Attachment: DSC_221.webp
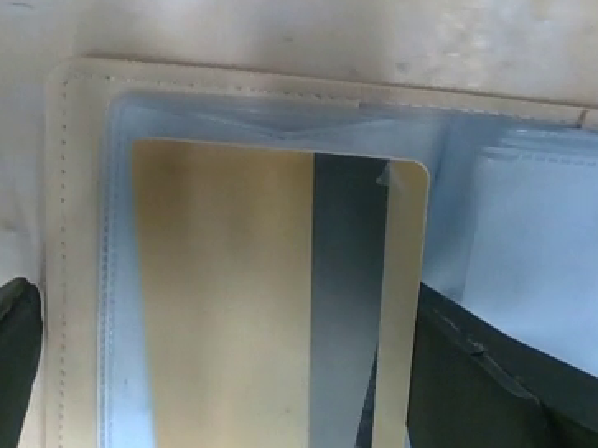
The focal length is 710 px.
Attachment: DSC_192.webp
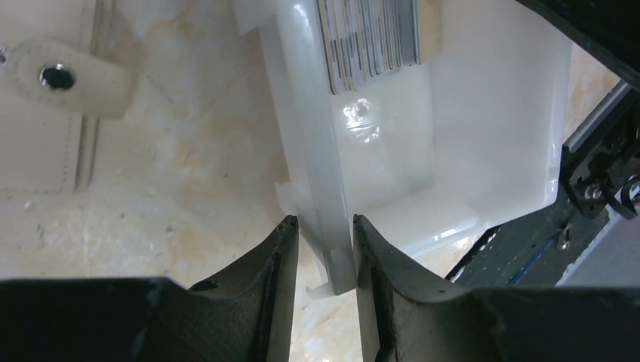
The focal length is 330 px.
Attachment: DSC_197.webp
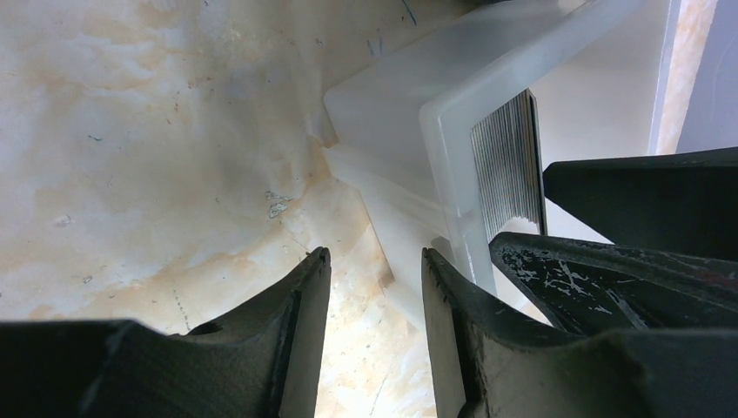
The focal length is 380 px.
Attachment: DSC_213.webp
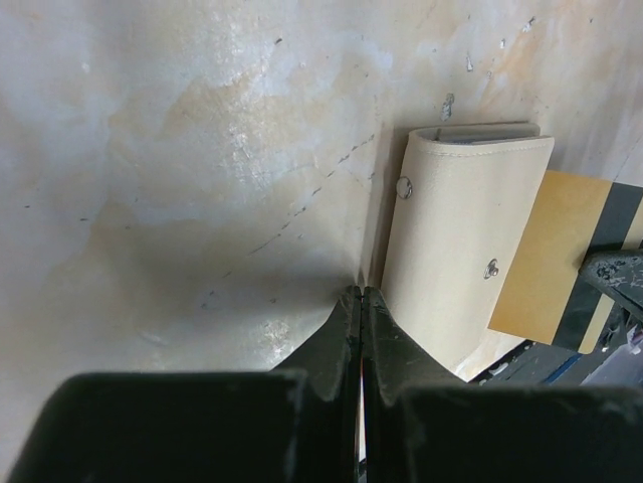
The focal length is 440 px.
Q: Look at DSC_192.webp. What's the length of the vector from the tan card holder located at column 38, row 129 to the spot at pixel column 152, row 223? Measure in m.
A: That's roughly 0.062 m.
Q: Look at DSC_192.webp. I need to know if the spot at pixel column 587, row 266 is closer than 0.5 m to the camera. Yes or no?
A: yes
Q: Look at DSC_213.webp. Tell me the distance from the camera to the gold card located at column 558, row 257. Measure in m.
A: Roughly 0.184 m.
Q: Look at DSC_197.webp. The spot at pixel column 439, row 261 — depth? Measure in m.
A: About 0.125 m from the camera.
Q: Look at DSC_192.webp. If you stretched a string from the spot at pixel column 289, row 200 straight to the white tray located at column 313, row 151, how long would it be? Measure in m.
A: I get 0.083 m.
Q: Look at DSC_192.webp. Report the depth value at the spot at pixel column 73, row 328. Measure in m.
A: Depth: 0.030 m.
